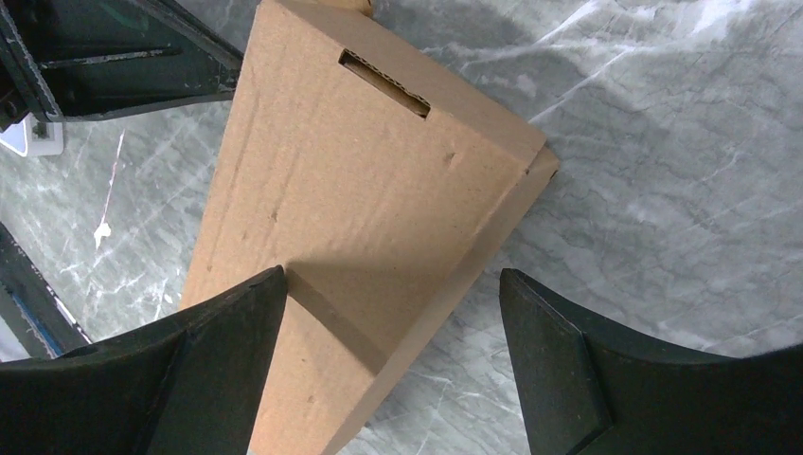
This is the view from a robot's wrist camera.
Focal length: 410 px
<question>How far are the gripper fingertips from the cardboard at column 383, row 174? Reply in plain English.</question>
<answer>1.7 inches from the fingertips.</answer>
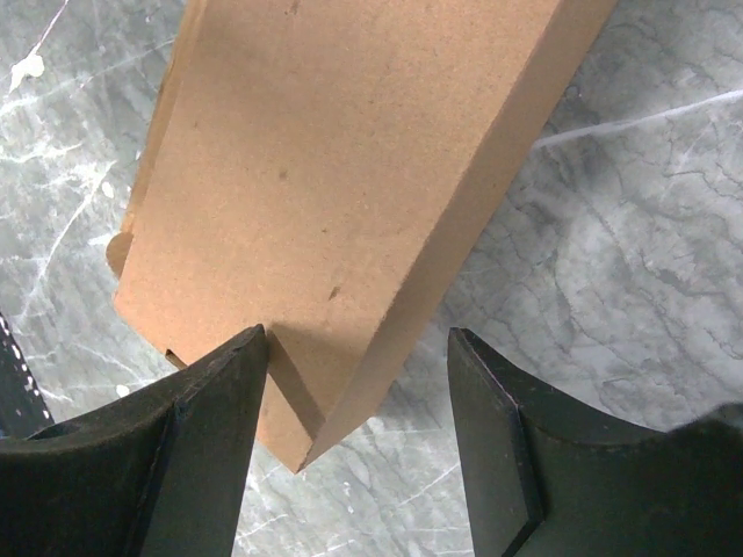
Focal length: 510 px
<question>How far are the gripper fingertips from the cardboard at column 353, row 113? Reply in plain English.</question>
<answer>2.5 inches from the fingertips.</answer>
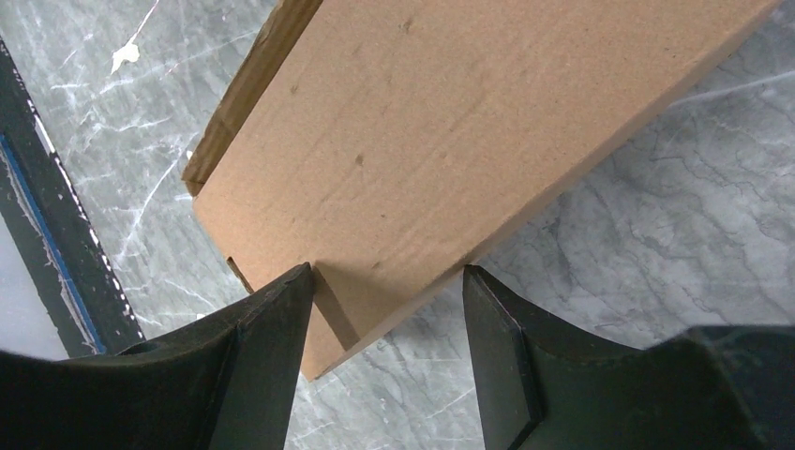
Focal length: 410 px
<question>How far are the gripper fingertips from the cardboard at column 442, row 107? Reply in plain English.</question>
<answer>2.5 inches from the fingertips.</answer>
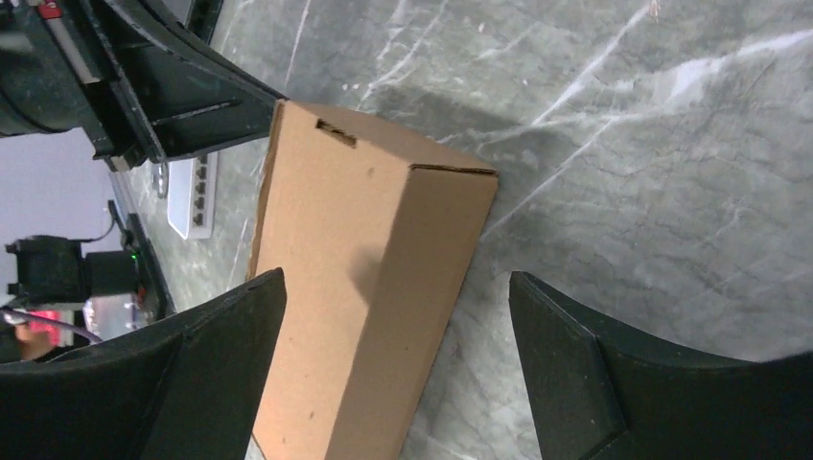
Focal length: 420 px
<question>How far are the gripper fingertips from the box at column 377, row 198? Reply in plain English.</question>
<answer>1.2 inches from the fingertips.</answer>
